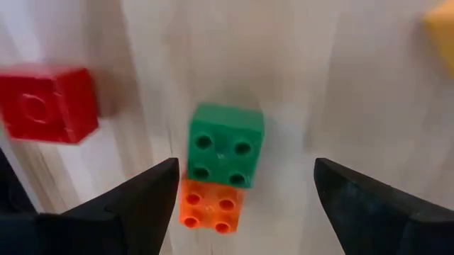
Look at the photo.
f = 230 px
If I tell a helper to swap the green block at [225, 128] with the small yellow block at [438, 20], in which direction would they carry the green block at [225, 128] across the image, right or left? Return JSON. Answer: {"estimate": "right"}
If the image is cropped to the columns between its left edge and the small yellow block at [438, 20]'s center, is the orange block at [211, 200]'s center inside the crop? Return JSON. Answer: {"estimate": "yes"}
